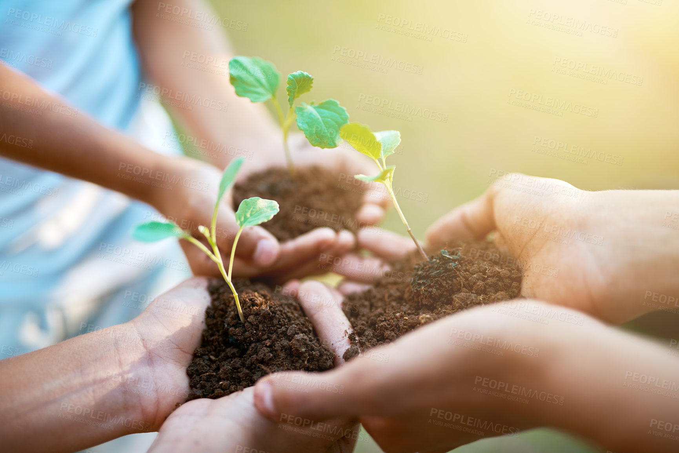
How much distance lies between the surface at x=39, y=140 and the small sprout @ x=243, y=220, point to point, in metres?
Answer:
0.130 metres
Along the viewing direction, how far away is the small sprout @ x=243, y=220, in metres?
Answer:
0.195 metres
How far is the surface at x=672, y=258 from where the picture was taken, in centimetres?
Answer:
17.5 centimetres
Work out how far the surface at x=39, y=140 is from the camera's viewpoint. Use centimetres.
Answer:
23.7 centimetres
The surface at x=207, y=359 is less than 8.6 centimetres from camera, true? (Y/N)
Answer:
N
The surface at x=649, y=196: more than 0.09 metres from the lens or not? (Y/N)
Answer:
Y
